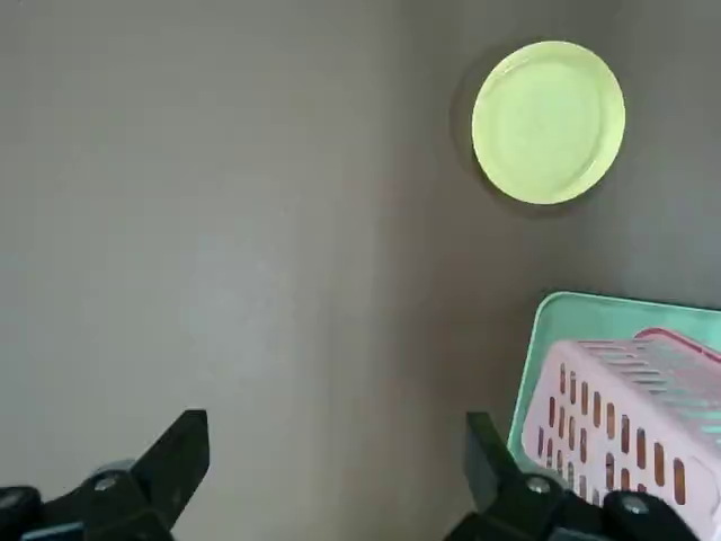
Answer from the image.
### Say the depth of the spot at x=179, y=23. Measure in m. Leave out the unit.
0.495

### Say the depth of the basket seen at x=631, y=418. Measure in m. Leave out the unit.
0.309

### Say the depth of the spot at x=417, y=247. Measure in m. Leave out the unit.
0.554

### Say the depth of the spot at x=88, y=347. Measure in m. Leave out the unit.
0.559

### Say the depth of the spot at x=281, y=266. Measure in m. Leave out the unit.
0.551

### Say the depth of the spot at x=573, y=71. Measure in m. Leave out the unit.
0.517

